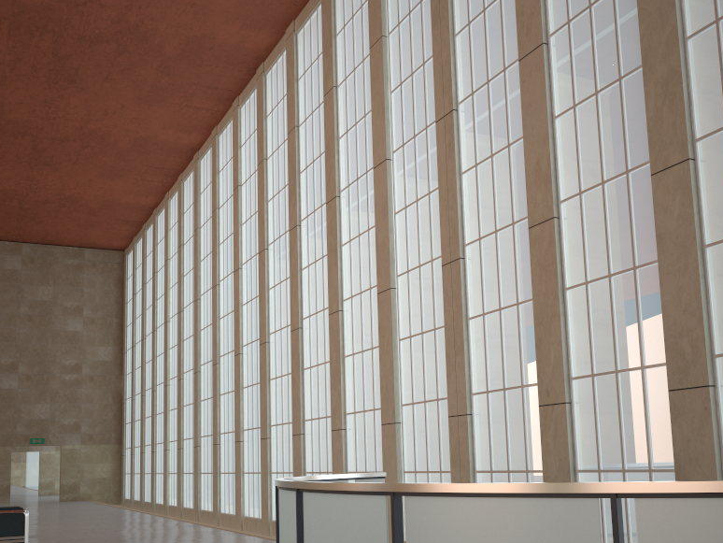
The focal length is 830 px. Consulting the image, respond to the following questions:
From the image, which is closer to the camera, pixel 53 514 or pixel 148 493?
pixel 53 514

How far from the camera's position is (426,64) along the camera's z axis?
21.1m

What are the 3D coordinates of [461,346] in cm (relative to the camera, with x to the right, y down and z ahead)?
(223, 166, 1823)

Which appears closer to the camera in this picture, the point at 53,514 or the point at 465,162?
the point at 465,162

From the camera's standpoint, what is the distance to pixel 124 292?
5832 centimetres

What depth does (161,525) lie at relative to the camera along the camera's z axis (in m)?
28.4

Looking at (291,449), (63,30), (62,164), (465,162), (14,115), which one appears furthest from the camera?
(62,164)

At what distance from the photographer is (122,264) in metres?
59.1

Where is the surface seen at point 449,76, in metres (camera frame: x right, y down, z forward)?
(2.06, -4.51, 19.67)

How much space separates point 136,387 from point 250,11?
102 feet

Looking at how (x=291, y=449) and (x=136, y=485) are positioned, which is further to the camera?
(x=136, y=485)

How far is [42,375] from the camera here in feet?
181

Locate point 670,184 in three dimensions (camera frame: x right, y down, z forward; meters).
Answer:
(4.87, -1.36, 13.13)

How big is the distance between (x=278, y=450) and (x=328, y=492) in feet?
66.2

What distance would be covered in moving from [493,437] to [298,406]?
36.0 ft

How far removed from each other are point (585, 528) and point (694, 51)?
935cm

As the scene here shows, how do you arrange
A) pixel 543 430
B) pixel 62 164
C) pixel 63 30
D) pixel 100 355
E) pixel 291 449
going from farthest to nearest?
pixel 100 355 > pixel 62 164 > pixel 63 30 > pixel 291 449 > pixel 543 430

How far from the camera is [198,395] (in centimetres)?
3863

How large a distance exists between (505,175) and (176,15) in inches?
650

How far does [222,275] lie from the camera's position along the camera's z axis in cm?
3653

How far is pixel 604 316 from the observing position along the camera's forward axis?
14.4 metres

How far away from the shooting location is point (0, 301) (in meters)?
55.1

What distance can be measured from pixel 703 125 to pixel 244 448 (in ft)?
77.6
